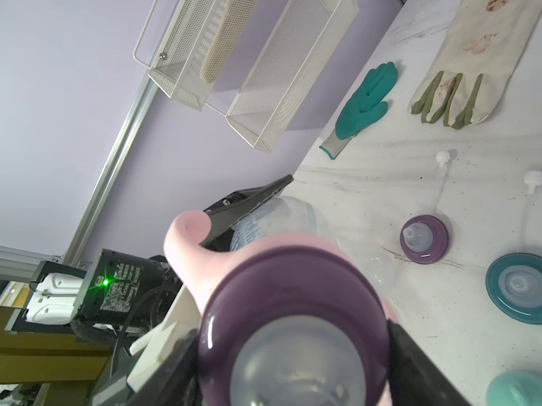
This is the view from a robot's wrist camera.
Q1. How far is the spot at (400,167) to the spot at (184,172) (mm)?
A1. about 513 mm

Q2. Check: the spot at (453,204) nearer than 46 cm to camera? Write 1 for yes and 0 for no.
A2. 1

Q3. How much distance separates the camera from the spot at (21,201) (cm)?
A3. about 60.0 cm

